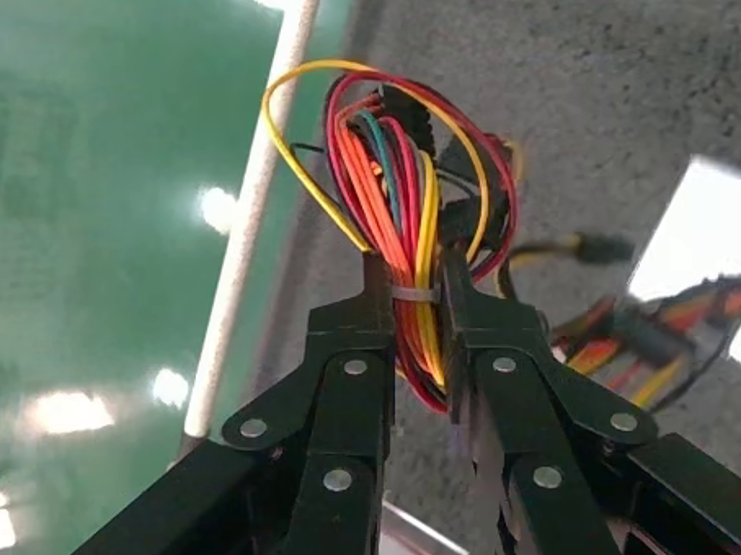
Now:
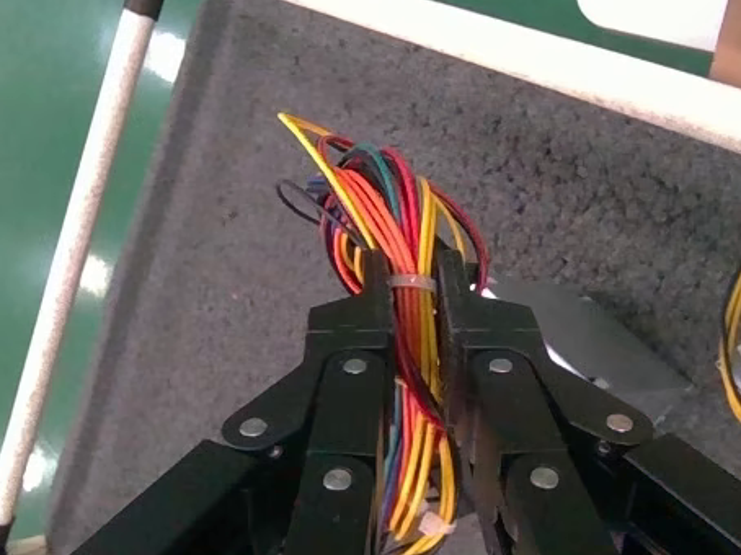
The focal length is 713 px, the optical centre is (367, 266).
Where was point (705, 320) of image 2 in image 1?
out of view
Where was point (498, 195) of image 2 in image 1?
[704, 117]
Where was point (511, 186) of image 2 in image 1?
[719, 108]
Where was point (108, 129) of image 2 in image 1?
[289, 68]
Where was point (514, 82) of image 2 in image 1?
out of view
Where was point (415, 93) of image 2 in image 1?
[609, 15]
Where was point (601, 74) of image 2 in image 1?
out of view
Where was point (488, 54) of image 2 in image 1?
out of view
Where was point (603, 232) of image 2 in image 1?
out of view
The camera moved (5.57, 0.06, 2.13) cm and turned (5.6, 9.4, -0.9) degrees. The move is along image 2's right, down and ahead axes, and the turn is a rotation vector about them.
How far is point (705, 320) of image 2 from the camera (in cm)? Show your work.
Same point in image 1: out of view, so can't triangulate
Estimated depth ~ 39.9 cm
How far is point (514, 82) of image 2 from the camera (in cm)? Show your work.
Same point in image 1: out of view, so can't triangulate
Estimated depth ~ 48.1 cm
